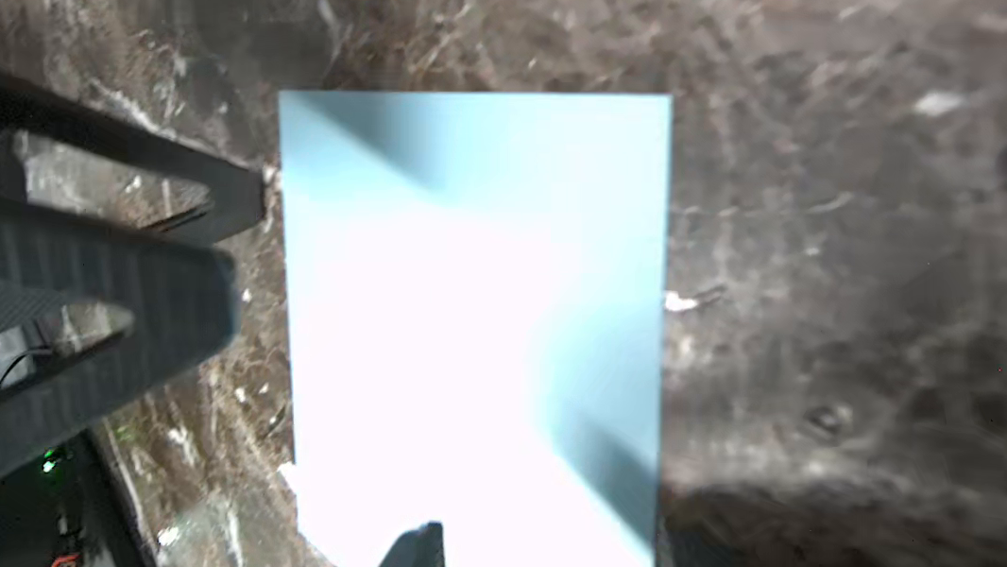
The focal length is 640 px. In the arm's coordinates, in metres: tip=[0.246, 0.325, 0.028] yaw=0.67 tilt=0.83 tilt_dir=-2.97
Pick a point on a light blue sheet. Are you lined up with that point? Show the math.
Light blue sheet: at (471, 208)
Where the gripper would land if lowered straight down: (609, 509)
Offset right in the picture: about -0.032 m
Offset up in the picture: about 0.043 m
Picture right, in the arm's axes = (cos(yaw), sin(yaw)) = (cos(0.67), sin(0.67)) = (0.784, 0.621)
Picture up, in the arm's axes = (-sin(yaw), cos(yaw)) = (-0.621, 0.784)
Move = offset right * picture right + offset up * picture up = -0.032 * (0.784, 0.621) + 0.043 * (-0.621, 0.784) = (-0.052, 0.014) m
Target = tip + move = (0.246, 0.325) + (-0.052, 0.014) = (0.194, 0.339) m
Distance to move = sqrt((-0.052)^2 + 0.014^2) = 0.054 m
Lined up (within 0.02 m)? 0.054 >= 0.02, so no
